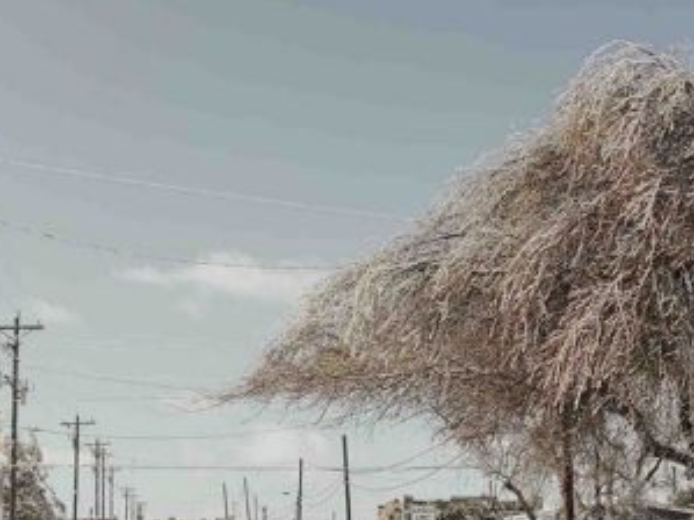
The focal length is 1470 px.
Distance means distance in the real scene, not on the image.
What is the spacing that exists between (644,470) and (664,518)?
123 ft

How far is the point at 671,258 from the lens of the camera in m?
19.1

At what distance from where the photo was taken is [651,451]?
2238cm

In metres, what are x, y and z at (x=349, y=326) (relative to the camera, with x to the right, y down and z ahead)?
(0.04, 0.97, 21.60)

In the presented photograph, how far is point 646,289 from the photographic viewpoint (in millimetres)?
18949

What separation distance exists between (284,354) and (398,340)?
8.10ft

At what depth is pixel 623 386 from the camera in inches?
780

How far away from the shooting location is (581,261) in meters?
19.4

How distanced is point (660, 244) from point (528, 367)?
8.75 ft

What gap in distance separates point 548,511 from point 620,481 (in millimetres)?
47718

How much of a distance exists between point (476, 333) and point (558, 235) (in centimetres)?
227

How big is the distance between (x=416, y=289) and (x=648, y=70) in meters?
4.59

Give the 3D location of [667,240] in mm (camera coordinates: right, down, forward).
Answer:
(4156, -260, 18892)

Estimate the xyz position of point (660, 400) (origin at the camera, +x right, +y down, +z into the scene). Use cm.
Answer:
(450, 202, 2086)

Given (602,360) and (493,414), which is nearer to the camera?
(602,360)

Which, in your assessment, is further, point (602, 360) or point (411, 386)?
point (411, 386)

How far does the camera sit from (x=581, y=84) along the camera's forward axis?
20342 mm

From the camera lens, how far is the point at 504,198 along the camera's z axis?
21178 mm

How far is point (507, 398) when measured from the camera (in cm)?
2160

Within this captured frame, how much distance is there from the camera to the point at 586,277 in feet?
63.8
